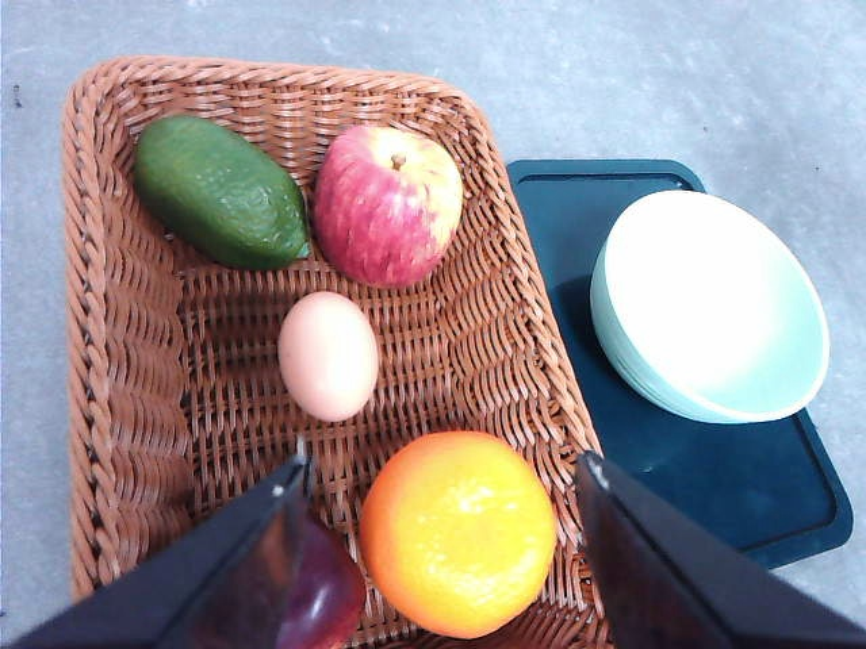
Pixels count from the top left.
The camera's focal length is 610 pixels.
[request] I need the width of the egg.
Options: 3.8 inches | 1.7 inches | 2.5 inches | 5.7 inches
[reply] 1.7 inches
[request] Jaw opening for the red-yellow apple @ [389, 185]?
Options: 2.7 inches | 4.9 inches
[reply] 2.7 inches
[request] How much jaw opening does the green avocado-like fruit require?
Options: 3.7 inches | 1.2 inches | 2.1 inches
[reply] 2.1 inches
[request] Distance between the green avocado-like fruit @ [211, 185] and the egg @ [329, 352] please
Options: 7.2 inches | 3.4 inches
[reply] 3.4 inches
